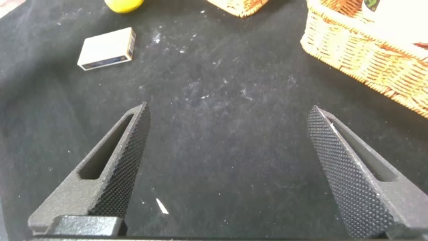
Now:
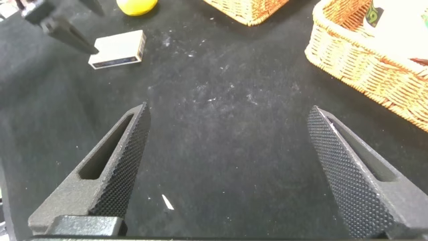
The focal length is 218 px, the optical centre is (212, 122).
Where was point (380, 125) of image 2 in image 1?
[382, 116]
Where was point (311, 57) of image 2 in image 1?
[307, 47]
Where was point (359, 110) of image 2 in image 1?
[360, 101]
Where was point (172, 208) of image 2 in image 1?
[166, 212]
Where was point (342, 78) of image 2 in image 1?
[340, 68]
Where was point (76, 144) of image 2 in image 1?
[68, 149]
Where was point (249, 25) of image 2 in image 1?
[241, 16]
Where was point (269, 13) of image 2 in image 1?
[262, 2]
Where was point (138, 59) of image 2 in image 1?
[128, 58]
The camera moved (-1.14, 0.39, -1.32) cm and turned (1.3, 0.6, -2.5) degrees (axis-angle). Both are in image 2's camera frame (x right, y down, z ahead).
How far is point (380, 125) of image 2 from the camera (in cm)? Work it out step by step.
Match in image 1: (382, 116)
Lens distortion: small
With the camera's turn undone = (382, 116) rotated by (-1.3, -0.6, 2.5) degrees = (378, 128)
Shift in y = 128 - 125 = 3 px, too small to triangulate
Depth ≈ 24.7 cm
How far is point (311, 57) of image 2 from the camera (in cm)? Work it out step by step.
Match in image 1: (307, 47)
Lens distortion: small
With the camera's turn undone = (307, 47) rotated by (-1.3, -0.6, 2.5) degrees = (307, 57)
Shift in x = 307 - 311 = -4 px, too small to triangulate
Depth ≈ 30.6 cm
